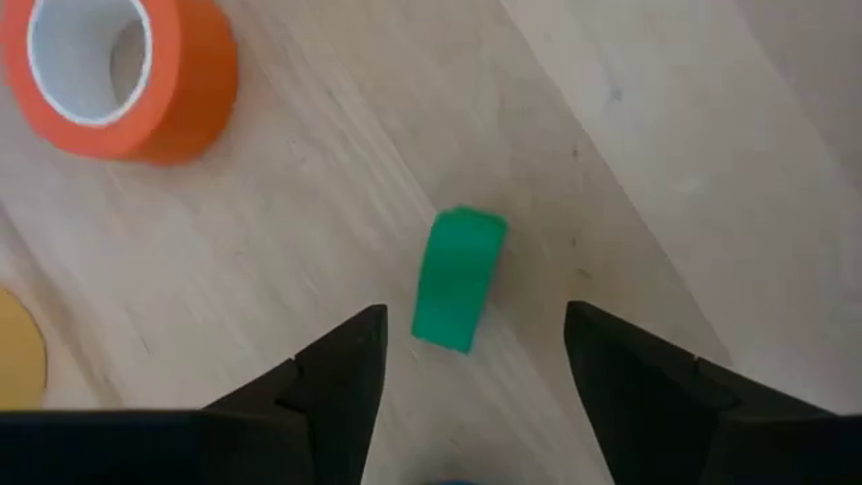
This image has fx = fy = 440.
So is the roll @ 159,127 left of the fingers, or right of them?
left

